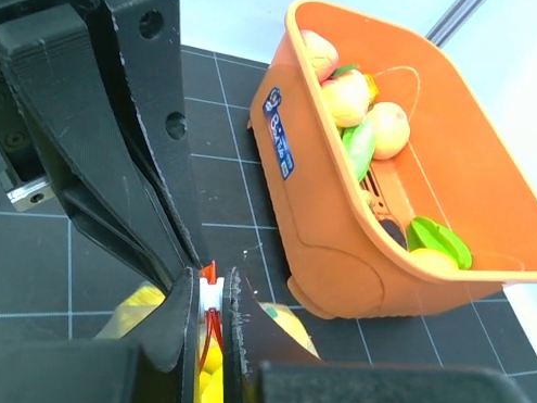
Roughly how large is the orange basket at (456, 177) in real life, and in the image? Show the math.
True span ≈ 38.3 cm
Edge pixels: (367, 16), (436, 311)
Apparent span = √((436 − 367)² + (311 − 16)²) = 303 px
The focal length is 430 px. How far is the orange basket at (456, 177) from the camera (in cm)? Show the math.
Depth = focal length × true span ÷ apparent span = 430 × 38.3 ÷ 303 = 54.4 cm
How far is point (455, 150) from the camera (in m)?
0.564
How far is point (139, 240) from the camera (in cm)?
14.8
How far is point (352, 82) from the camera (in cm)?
53.4
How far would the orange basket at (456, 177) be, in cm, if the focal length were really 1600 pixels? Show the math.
Depth = focal length × true span ÷ apparent span = 1600 × 38.3 ÷ 303 = 202.2 cm
